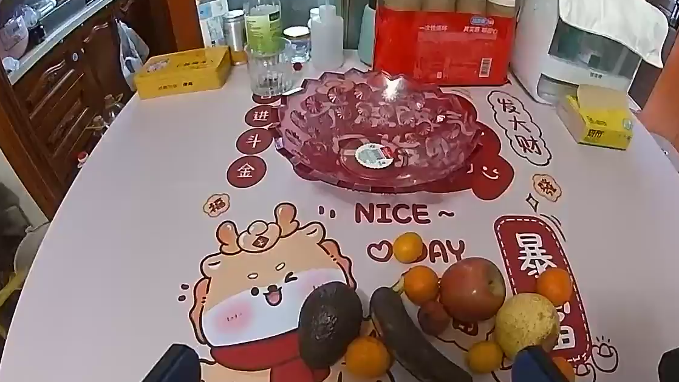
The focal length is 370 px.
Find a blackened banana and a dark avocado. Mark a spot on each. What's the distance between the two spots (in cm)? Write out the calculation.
Blackened banana: at (415, 345), depth ≈ 31.1 cm
Dark avocado: at (329, 327), depth ≈ 31.6 cm
Offset across the image ≈ 7.5 cm
Depth offset = 31.6 - 31.1 = 0.5 cm
Total distance = √(offset across the image² + depth offset²) = √(7.5² + 0.5²) = 7.5 cm
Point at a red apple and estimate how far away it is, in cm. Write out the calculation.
Location: (472, 287)
Opposite edges: (458, 262), (487, 320)
Size in the image = √((487 - 458)² + (320 - 262)²) = 65 px
Real size ≈ 6.3 cm
Depth = focal length × real size / size in the image = 370 × 6.3 / 65 = 35.9 cm
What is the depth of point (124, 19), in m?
1.418
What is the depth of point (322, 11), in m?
0.587
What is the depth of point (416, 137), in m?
0.536
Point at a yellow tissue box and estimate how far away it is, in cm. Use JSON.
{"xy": [600, 116], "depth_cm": 54.9}
